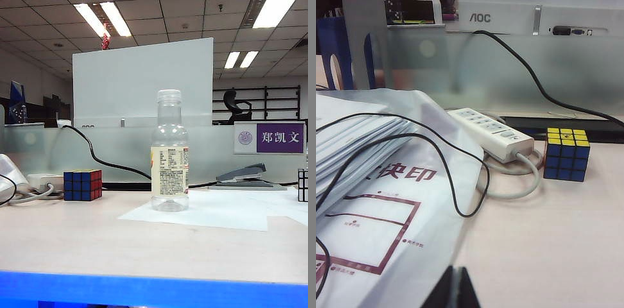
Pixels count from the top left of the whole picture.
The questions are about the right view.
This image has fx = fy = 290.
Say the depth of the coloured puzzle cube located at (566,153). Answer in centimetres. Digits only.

39.9

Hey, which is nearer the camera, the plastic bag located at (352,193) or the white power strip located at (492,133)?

plastic bag

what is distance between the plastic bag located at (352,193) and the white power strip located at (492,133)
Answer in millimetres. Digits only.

225

